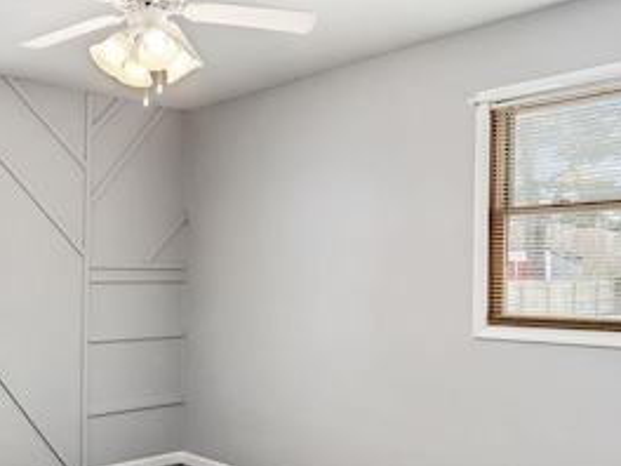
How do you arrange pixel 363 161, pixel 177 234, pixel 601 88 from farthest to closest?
pixel 177 234 → pixel 363 161 → pixel 601 88

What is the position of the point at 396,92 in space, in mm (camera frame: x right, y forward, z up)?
(412, 4187, 707)

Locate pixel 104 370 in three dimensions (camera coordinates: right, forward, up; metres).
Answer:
(-1.33, 4.78, -0.89)

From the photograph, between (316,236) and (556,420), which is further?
(316,236)

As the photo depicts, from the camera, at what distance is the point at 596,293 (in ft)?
11.5

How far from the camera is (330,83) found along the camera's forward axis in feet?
14.7

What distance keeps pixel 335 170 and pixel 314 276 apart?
61 cm

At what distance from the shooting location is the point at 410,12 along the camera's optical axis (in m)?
3.66

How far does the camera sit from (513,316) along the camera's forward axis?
3740 millimetres

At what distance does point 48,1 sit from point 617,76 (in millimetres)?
2377

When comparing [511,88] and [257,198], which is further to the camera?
[257,198]

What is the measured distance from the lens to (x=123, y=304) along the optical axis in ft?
16.1

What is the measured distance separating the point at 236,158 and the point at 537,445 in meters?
2.49

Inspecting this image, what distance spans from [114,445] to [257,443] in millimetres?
947

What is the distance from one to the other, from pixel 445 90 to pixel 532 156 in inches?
21.8

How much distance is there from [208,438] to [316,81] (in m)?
2.40

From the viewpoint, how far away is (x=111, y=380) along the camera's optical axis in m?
4.81

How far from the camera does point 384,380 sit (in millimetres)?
4141

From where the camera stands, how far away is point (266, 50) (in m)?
4.09

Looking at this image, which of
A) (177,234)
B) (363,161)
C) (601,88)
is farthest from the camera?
(177,234)

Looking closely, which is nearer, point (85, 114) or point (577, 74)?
point (577, 74)

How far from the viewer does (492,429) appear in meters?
3.73

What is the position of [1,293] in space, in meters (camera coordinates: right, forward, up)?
(-1.80, 4.25, -0.34)
